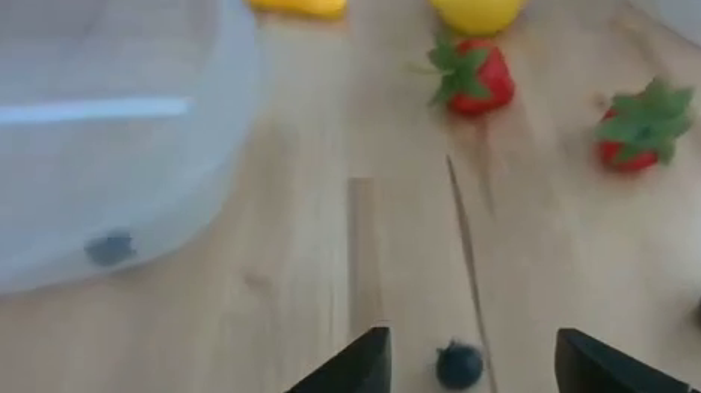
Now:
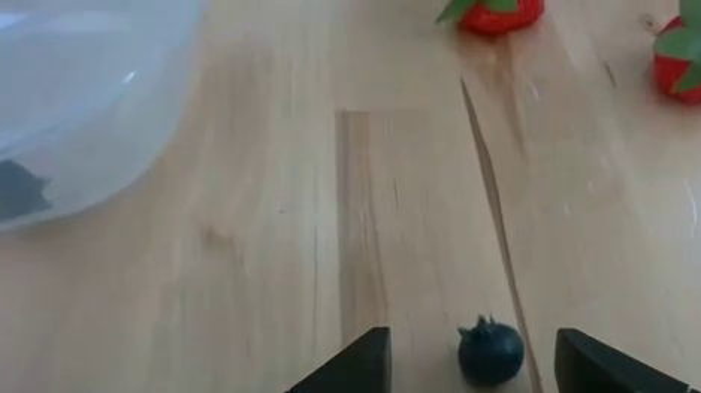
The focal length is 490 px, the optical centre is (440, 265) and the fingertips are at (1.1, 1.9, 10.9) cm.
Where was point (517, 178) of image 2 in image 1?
[488, 235]
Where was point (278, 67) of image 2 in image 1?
[302, 142]
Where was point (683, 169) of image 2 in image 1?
[620, 226]
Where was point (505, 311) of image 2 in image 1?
[472, 337]
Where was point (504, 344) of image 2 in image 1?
[467, 362]
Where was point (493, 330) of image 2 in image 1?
[460, 350]
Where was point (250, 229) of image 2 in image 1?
[281, 274]
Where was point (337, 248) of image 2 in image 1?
[347, 289]
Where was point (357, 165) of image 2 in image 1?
[364, 223]
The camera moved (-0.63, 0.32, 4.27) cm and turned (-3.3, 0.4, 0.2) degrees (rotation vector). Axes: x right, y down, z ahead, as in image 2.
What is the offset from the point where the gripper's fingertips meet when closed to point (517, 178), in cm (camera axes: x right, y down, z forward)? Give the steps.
In image 1: (488, 235)
Lens distortion: small
Without the rotation = (488, 235) rotated by (3.3, -0.4, -0.2) degrees = (485, 206)
Disparity in x = 485 - 517 = -32 px
Pixels from centre = 485 - 440 = 45 px
Depth = (focal length · move right - pixels from centre · move ahead) / disparity = (490 · (-0.63) - 45 · 4.27) / (-32) = (-308.7 - 192.15) / (-32) = -500.85 / (-32) = 15.7 cm
Right of the camera = (x - centre x) · depth / focal length = (517 - 440) · 15.7 / 490 = 2.5 cm
Down from the camera = (y - centre y) · depth / focal length = (178 - 265) · 15.7 / 490 = -2.8 cm
From the fingertips = (right, down, depth) - fingertips = (2.5, -2.8, 15.7) - (1.1, 1.9, 10.9) = (1.4, -4.7, 4.8) cm
Is that point where the fingertips would close? no
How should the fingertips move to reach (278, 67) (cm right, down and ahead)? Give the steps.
In image 1: (302, 142)
Lens distortion: small
Without the rotation = (302, 142) rotated by (3.3, -0.4, -0.2) degrees = (296, 112)
Disparity in y = 112 - 67 = 45 px
Pixels from centre = 112 - 265 = -153 px
Depth = (focal length · move down - pixels from centre · move ahead) / disparity = (490 · 0.32 - (-153) · 4.27) / 45 = (156.8 - (-653.31)) / 45 = 810.11 / 45 = 18.0 cm
Right of the camera = (x - centre x) · depth / focal length = (278 - 440) · 18.0 / 490 = -6.0 cm
Down from the camera = (y - centre y) · depth / focal length = (67 - 265) · 18.0 / 490 = -7.3 cm
From the fingertips = (right, down, depth) - fingertips = (-6.0, -7.3, 18.0) - (1.1, 1.9, 10.9) = (-7.1, -9.2, 7.1) cm
Is that point where the fingertips would close? no
